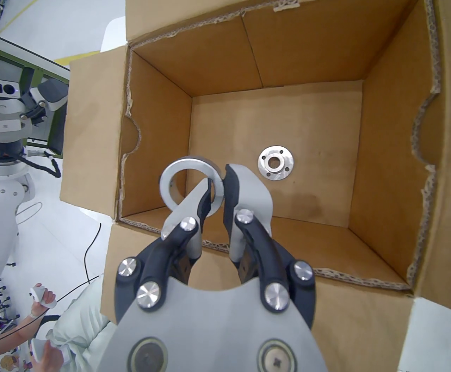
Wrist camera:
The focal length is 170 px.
nearer of the flat metal flange disc and the box:
the box
estimated width of the flat metal flange disc:
59 mm
